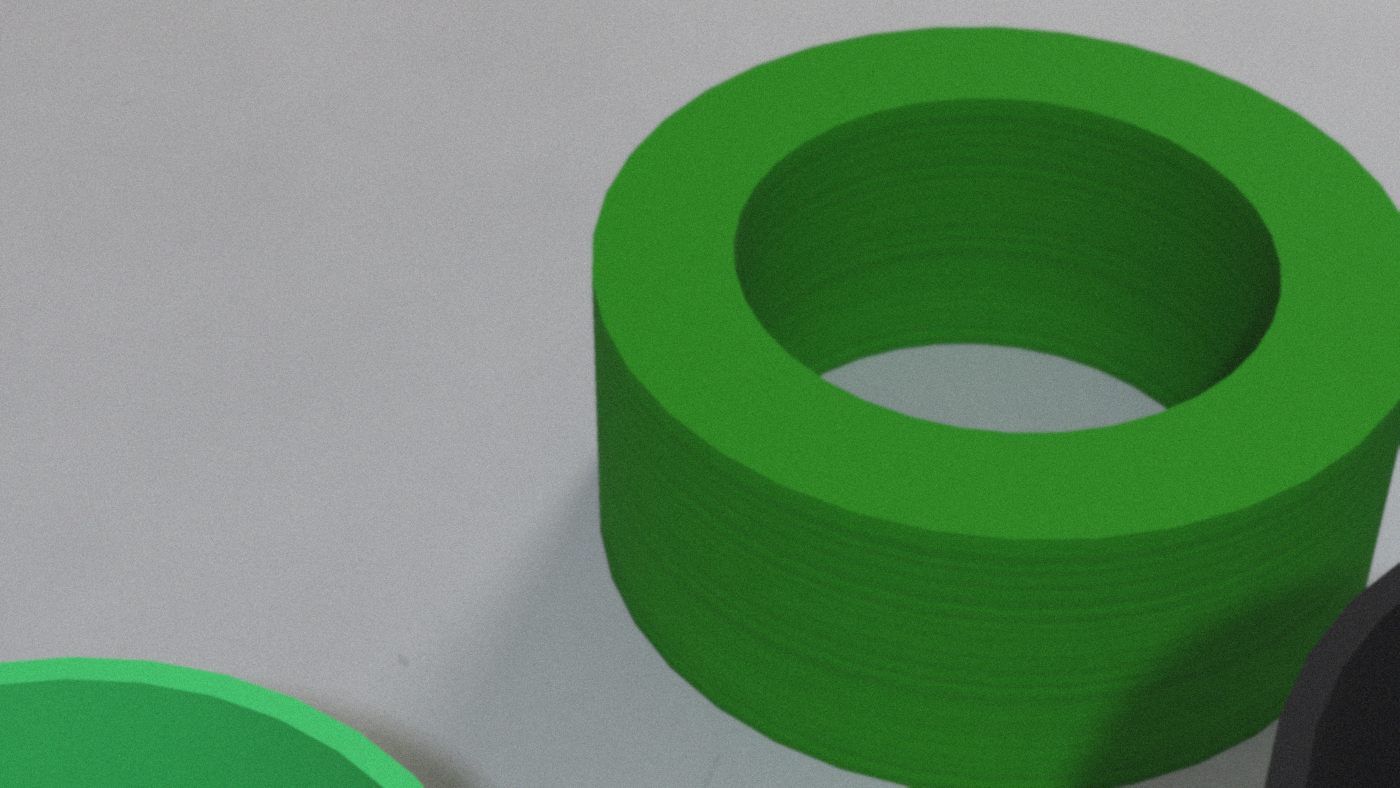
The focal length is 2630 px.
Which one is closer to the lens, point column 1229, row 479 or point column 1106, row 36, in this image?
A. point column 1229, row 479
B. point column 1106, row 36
A
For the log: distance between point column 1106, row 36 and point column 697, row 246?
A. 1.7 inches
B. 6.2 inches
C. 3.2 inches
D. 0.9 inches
B
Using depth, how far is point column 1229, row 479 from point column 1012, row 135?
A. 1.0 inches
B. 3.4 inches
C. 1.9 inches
B
